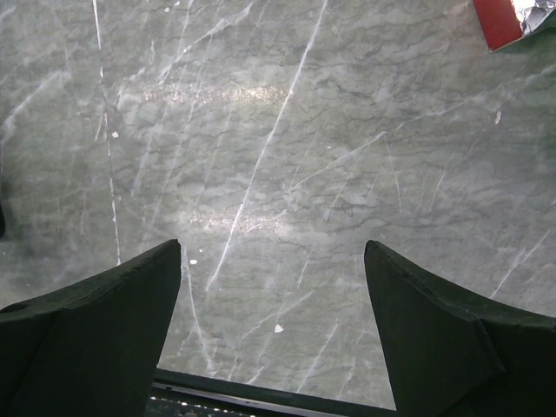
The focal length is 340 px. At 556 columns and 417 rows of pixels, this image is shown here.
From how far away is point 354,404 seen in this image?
0.34 metres

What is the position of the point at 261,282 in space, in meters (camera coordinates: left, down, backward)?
(0.022, 0.073, -0.328)

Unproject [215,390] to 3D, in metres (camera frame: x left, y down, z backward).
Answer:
(0.075, 0.202, -0.372)

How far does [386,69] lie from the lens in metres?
0.26

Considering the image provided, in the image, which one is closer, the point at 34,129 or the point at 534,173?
the point at 534,173

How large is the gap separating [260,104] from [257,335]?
0.22m

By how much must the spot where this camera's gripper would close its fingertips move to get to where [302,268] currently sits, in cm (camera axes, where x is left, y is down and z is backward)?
(-2.2, 3.9, -16.7)

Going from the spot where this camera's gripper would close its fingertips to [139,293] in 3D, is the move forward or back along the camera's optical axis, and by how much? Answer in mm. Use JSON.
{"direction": "back", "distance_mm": 41}

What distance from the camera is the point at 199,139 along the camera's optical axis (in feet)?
1.01

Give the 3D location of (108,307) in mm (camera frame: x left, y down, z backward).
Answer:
(47, 27, -90)

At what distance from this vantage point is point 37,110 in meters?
0.33

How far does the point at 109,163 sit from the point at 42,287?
0.18 m

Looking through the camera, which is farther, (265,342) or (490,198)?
(265,342)

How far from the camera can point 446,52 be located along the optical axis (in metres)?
0.25

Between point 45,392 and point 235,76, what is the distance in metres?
0.26

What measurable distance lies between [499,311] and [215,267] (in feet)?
0.94

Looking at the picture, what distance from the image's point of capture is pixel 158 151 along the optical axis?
318 millimetres

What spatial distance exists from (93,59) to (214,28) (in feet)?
0.40

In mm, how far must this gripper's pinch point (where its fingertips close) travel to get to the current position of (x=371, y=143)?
165

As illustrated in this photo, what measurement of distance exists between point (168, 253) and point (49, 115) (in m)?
0.29

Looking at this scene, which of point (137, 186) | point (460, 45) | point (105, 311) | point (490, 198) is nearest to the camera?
point (105, 311)

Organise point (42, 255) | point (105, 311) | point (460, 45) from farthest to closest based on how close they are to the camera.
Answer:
point (42, 255) > point (460, 45) > point (105, 311)

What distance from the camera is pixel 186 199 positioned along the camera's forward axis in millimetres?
323

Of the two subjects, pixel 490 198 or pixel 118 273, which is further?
pixel 490 198

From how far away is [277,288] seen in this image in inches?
12.82

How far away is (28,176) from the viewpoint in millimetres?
354

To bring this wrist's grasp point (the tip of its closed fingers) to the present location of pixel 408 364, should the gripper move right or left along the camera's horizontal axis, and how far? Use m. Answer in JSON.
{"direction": "right", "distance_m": 0.041}
